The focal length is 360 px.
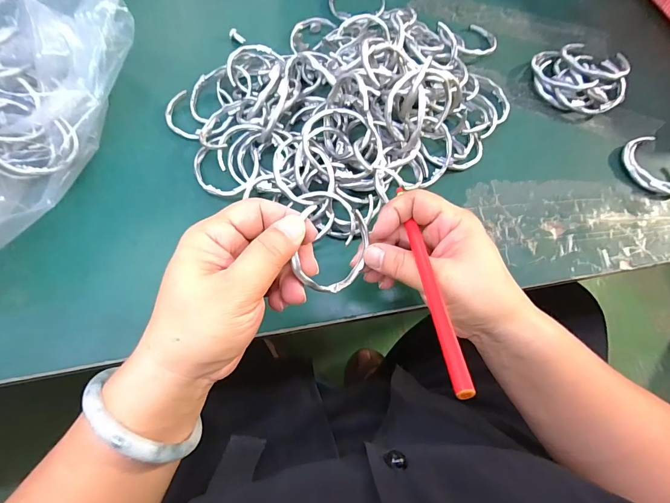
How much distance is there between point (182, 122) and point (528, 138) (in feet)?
1.13

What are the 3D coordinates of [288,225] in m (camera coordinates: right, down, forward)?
(-0.026, -0.015, 0.197)

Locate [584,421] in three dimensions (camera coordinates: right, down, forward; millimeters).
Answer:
(165, 112, 234)

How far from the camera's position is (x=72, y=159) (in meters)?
0.31

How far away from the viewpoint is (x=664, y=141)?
35.9 cm

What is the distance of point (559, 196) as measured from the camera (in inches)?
13.29

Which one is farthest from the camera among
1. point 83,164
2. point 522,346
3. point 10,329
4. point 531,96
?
point 531,96

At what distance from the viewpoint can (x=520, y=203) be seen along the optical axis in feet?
1.09

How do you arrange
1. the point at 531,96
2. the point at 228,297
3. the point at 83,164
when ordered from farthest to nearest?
1. the point at 531,96
2. the point at 83,164
3. the point at 228,297

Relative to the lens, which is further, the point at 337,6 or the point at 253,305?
the point at 337,6

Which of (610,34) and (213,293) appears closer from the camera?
(213,293)

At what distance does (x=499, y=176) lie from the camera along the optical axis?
343 mm

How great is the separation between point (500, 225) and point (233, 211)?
244 mm

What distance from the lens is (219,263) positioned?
18.8 centimetres

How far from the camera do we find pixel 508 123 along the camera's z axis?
0.36 meters

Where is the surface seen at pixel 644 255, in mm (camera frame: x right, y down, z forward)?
(279, 4, 320)

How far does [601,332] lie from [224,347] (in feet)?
1.66

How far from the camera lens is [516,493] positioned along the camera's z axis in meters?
0.17

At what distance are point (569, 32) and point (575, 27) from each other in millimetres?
16

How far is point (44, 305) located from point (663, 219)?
1.805 ft

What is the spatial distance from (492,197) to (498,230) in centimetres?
3.3

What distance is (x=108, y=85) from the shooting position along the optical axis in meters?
0.33

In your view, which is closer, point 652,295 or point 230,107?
point 230,107
